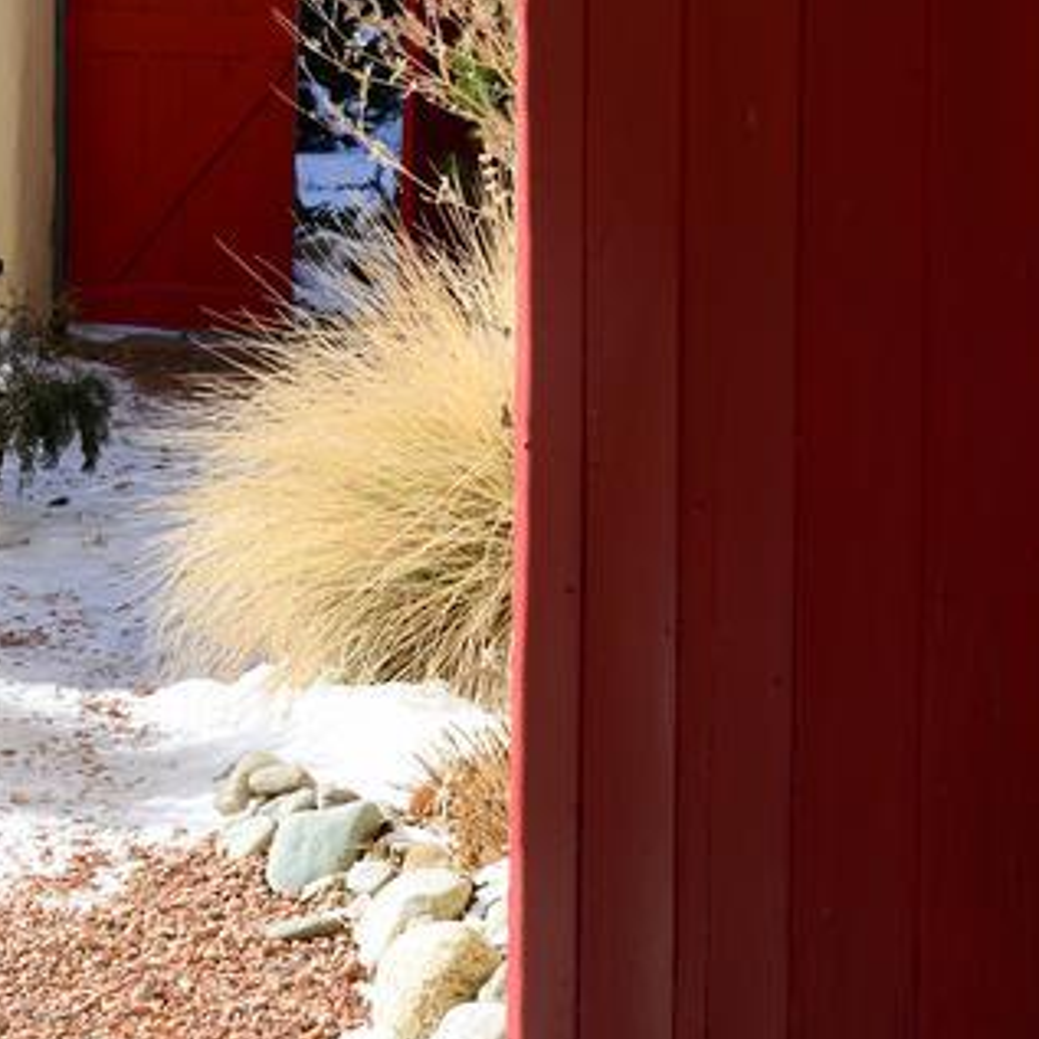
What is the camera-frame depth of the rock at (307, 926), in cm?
437.9
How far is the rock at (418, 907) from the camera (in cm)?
425.0
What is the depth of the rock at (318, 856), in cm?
461.7
